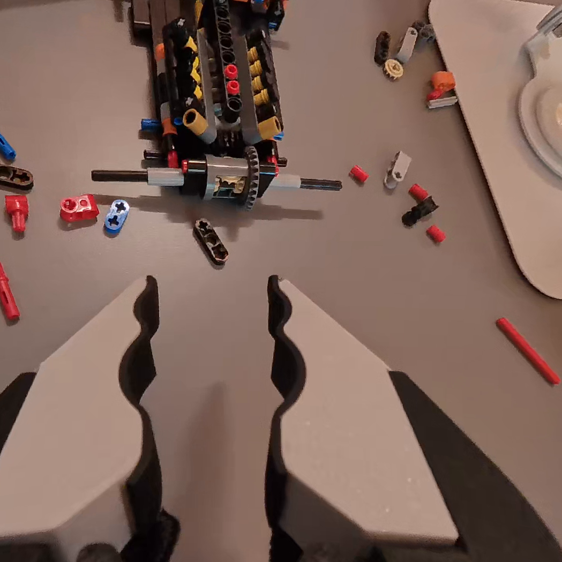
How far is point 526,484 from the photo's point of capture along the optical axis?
0.234 metres

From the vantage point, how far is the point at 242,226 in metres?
0.215

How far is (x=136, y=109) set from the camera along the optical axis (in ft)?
0.694

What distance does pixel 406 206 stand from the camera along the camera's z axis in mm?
266

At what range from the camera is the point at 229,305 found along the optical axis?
197 millimetres

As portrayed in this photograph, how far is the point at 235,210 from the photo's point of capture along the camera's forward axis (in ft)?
0.710

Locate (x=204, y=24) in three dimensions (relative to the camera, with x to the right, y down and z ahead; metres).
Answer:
(-0.040, -0.122, 0.218)

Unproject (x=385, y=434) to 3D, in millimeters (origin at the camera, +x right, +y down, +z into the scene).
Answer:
(18, 28, 80)

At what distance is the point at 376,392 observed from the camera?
3.55 inches

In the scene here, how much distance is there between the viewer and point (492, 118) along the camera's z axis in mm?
320

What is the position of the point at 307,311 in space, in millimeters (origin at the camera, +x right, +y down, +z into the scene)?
(5, 9, 116)

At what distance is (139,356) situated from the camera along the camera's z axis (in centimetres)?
9.5
